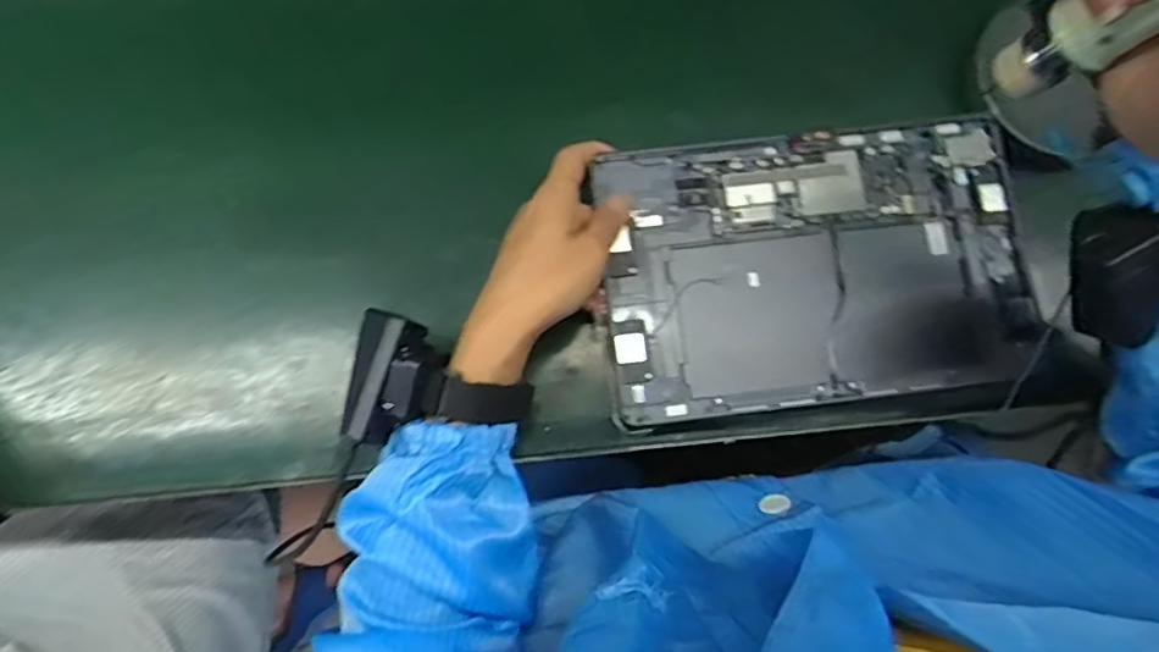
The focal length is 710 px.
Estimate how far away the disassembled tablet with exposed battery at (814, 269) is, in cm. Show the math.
Endpoints: (605, 287), (1017, 235)
Actual span ≈ 25.2 cm
Apparent span = √((1017 − 605)² + (287 − 235)²) = 415 px
Depth = focal length × actual span / apparent span = 710 × 25.2 / 415 = 43.1 cm
